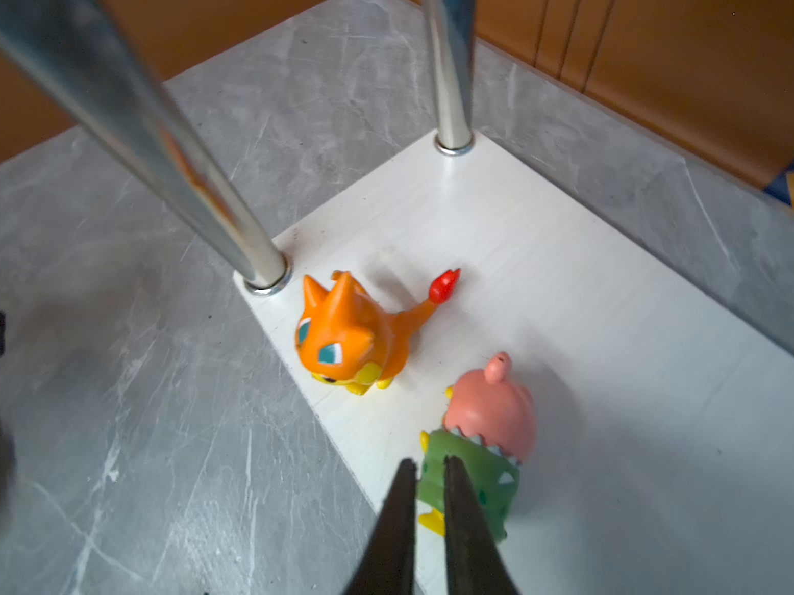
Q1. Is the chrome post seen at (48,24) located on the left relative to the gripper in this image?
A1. yes

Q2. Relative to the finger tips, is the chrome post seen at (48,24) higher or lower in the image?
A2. higher

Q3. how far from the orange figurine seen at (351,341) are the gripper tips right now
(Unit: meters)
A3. 0.054

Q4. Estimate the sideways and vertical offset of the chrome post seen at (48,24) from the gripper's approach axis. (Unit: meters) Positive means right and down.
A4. [-0.105, -0.104]

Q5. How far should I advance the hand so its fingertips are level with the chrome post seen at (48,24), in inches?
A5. 2.2

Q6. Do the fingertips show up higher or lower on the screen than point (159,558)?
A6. higher

